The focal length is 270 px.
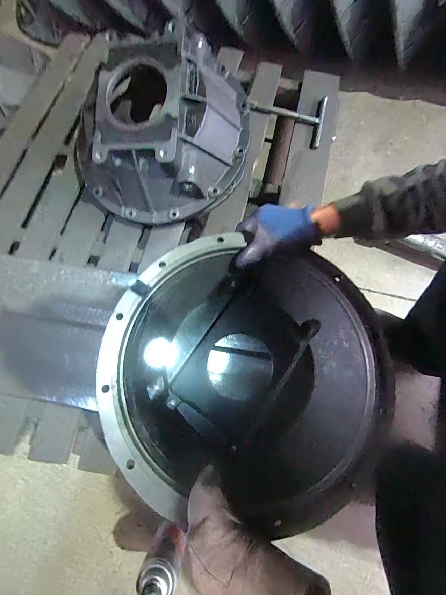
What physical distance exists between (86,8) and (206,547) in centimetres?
129.1

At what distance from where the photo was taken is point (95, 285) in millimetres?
529

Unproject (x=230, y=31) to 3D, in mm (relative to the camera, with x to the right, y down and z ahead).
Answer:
(22, -787, 791)

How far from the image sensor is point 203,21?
0.773 metres

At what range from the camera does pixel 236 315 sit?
48.7 cm

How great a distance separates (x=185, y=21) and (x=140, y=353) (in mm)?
917

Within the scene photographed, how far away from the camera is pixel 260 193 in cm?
67.8

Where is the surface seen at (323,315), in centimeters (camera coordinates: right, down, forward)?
(16.2, 2.9, 43.2)

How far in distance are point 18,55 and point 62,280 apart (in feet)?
2.309

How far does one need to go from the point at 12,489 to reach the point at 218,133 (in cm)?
82.9

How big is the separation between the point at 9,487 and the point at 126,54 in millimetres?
879

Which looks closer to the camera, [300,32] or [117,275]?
[117,275]

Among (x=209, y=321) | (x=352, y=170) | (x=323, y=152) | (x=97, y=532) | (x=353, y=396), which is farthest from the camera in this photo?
(x=352, y=170)

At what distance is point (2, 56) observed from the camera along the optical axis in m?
0.709

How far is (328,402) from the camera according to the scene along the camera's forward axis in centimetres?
42.2

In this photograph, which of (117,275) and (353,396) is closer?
(353,396)

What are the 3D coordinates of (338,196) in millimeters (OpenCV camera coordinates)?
(328, -285, 758)

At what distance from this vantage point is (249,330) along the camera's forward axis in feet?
1.600

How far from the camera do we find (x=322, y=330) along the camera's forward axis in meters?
0.438

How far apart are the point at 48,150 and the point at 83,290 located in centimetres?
44.4

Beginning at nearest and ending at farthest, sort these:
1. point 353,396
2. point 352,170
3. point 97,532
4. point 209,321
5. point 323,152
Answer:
point 353,396
point 209,321
point 97,532
point 323,152
point 352,170

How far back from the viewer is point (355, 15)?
66.2 cm

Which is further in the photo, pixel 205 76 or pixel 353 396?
pixel 205 76
